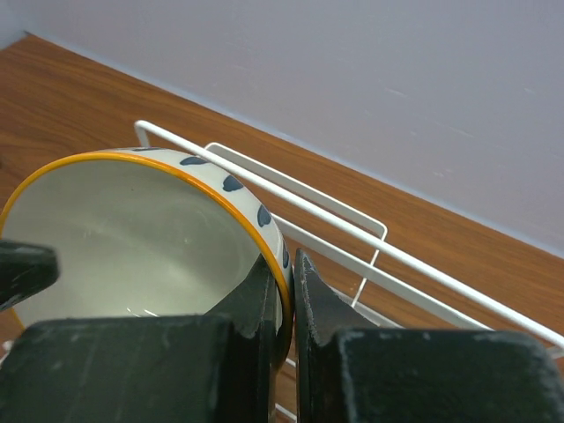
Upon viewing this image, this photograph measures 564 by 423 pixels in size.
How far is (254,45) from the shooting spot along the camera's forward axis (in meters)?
0.33

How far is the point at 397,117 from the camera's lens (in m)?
0.32

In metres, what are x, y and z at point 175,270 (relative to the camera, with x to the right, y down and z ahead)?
(-0.052, 0.024, 0.159)

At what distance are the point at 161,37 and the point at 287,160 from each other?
19.5cm

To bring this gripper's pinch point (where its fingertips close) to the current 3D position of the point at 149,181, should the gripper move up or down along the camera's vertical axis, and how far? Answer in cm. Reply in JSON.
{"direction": "up", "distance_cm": 3.1}

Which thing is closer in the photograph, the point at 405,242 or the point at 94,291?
the point at 94,291

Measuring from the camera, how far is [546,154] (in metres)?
0.28

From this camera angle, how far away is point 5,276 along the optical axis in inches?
3.45

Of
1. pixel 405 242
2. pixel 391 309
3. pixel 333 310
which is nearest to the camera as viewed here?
pixel 333 310

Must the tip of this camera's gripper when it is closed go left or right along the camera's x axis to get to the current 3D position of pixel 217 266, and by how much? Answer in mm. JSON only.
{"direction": "left", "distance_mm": 31}

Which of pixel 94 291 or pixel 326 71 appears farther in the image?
pixel 326 71

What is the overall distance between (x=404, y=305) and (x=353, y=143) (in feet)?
0.56

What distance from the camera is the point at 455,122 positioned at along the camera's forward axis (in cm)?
29.7

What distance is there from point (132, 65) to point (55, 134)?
5.06 inches

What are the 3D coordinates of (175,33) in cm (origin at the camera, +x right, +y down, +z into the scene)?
(-12.0, -19.6, 36.5)

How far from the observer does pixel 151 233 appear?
0.495ft

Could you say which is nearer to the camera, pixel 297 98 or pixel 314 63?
pixel 314 63

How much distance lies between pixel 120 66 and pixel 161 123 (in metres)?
0.12

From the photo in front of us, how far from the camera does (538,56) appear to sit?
0.24m

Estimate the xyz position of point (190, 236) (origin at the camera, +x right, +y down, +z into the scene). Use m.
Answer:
(-0.043, 0.009, 0.151)

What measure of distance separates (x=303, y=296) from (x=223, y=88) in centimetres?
35.0

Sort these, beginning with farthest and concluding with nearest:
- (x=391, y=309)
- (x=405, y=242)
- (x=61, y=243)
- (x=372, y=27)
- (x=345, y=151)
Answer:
(x=345, y=151) > (x=405, y=242) > (x=391, y=309) > (x=372, y=27) > (x=61, y=243)

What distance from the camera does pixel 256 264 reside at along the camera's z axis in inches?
4.84

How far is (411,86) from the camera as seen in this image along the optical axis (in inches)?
11.53

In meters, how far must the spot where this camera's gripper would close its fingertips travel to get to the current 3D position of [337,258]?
0.06

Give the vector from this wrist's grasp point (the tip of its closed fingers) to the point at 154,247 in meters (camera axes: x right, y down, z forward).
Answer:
(-0.059, -0.004, 0.005)

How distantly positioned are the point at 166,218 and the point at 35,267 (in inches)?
2.24
